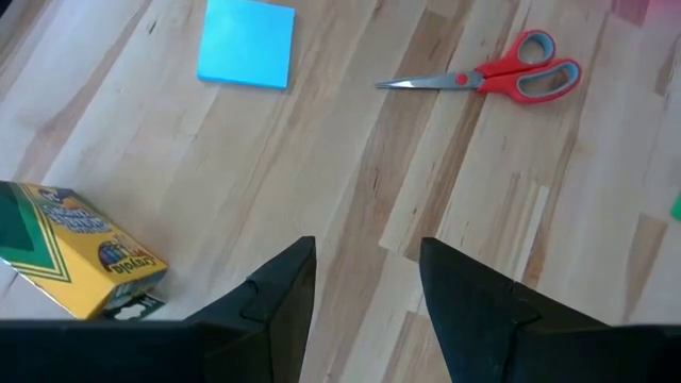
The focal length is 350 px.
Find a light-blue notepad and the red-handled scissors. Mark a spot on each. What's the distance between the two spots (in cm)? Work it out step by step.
Light-blue notepad: at (245, 53), depth ~ 30.3 cm
Red-handled scissors: at (507, 76), depth ~ 32.9 cm
Gap in the image plane ~ 24.4 cm
Depth gap = 32.9 - 30.3 = 2.6 cm
Total distance = sqrt(gap in the image plane**2 + depth gap**2) = sqrt(24.4**2 + 2.6**2) = 24.5 cm
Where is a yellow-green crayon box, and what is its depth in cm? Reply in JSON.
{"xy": [67, 249], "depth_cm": 20.0}
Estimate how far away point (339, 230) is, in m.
0.296
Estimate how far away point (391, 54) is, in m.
0.327
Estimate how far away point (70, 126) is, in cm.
28.0
